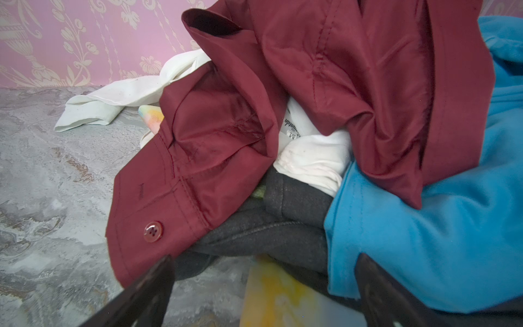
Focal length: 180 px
Operator: Looking down the gripper's axis, how far ahead of the tips is the cloth at <449, 249>, in meters?
Robot: 0.008 metres
Operator: distance left right from fingers to the cloth at <449, 249>, in meters?
Robot: 0.106 metres right
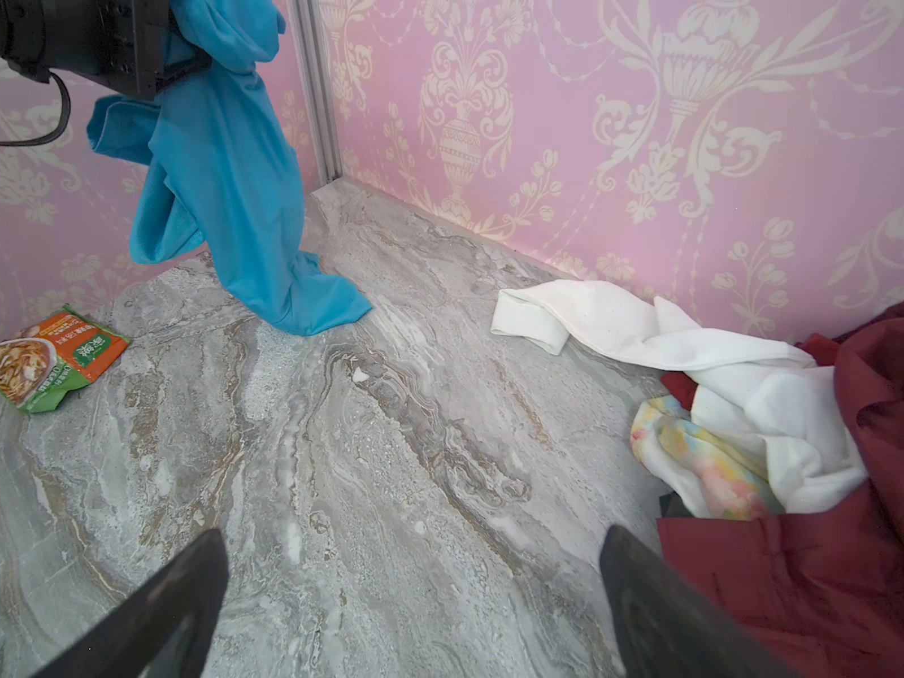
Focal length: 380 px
Operator: Looking down the gripper's axis, how far ahead of the tips is the cloth at <221, 196>, in meters?
Robot: 0.336 metres
Operator: distance left right from fingers to the cloth at <221, 196>, in meters?
Robot: 0.184 metres left
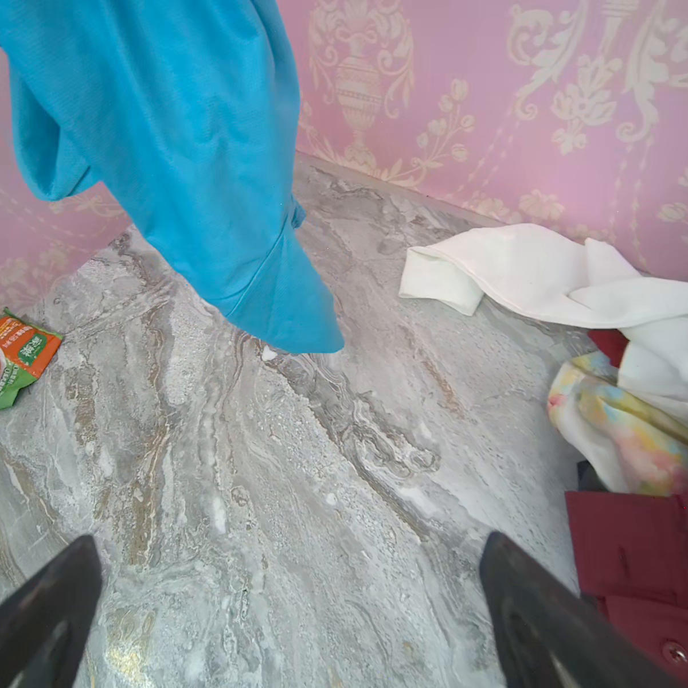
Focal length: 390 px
Operator: Looking down the gripper's axis, how far ahead of the tips is the cloth at <155, 96>, in meters?
Robot: 0.177 metres
Operator: distance left right from fingers to the cloth at <155, 96>, in meters?
Robot: 0.067 metres left
